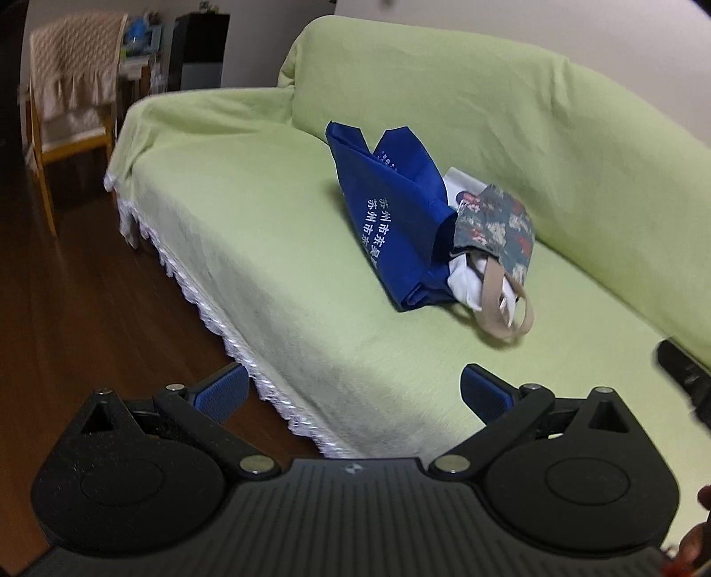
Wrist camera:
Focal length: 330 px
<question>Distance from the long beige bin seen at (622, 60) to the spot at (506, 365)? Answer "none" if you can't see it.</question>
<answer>none</answer>
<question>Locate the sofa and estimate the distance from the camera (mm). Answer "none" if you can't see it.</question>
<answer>(249, 231), 485 mm</answer>
